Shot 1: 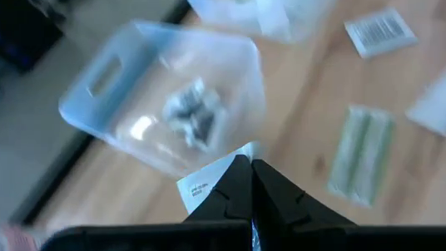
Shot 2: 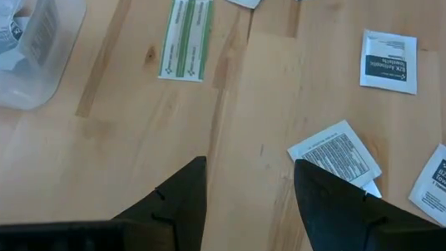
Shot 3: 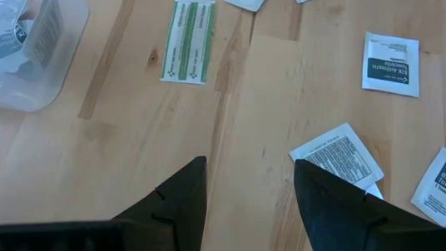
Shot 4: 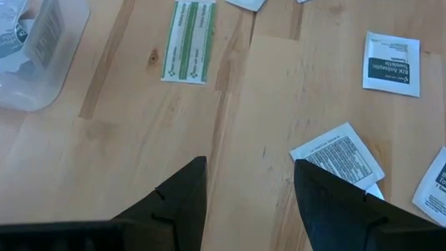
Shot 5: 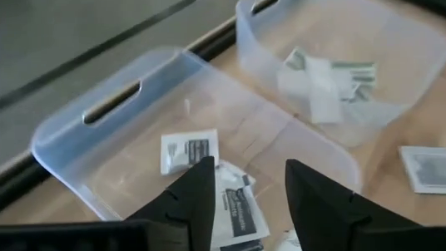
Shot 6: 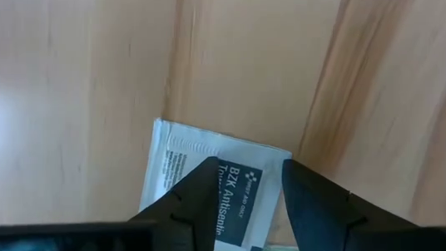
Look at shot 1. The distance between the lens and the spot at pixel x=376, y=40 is 28.6 centimetres.
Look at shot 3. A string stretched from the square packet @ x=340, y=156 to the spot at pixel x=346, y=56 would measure 9.3 centimetres.
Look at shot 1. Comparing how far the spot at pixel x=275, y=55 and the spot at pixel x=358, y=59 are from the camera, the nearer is the spot at pixel x=358, y=59.
